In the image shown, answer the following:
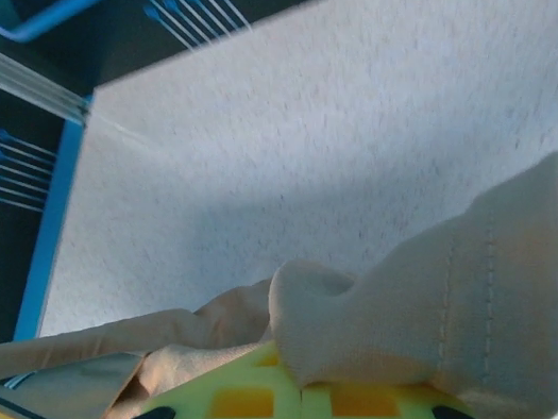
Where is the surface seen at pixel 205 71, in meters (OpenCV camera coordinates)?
(-0.108, -0.203, 0.617)

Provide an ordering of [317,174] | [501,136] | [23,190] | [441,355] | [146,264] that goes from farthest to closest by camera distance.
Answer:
[23,190] > [146,264] > [317,174] > [501,136] > [441,355]

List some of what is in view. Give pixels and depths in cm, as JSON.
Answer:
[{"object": "tan cloth", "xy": [463, 299], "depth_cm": 6.6}]

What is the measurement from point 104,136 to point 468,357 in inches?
29.26

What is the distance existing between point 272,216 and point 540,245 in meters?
0.410

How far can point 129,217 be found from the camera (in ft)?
2.017

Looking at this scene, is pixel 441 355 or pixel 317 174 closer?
pixel 441 355

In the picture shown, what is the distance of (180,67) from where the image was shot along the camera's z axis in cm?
65.5

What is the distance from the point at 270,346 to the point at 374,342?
2.7 cm

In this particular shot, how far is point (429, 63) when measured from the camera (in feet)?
1.380

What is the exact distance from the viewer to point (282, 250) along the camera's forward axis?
1.491 ft

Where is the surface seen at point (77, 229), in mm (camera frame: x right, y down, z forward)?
(-324, 32, 680)

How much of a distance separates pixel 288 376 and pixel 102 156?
2.307 feet

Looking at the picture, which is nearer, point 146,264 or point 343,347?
point 343,347

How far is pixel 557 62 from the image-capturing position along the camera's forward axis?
13.90 inches

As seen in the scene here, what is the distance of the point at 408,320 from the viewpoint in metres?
0.066

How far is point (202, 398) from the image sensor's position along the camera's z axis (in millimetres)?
67

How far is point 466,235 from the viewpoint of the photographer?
72mm
